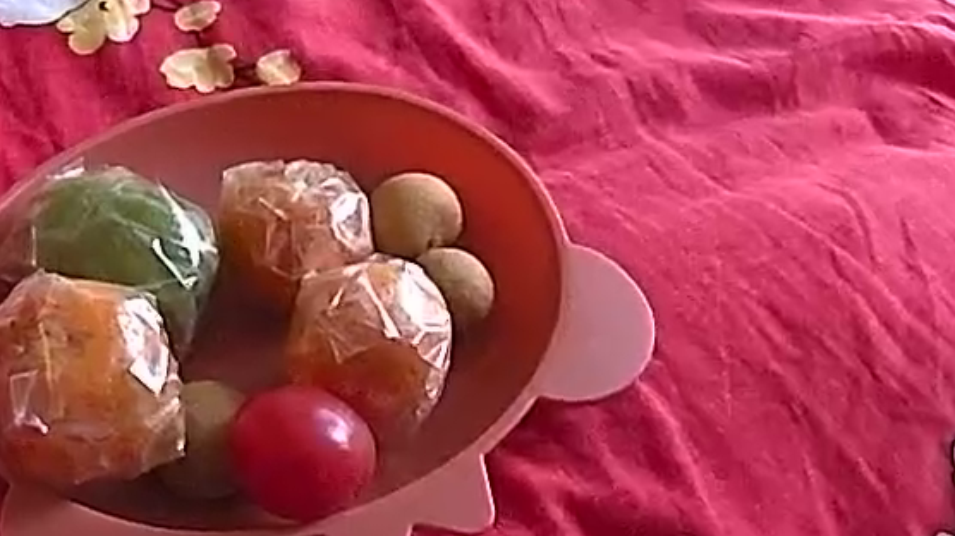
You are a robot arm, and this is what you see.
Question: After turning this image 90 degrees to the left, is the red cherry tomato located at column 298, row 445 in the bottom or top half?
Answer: bottom

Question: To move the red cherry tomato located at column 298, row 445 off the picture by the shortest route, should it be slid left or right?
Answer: left

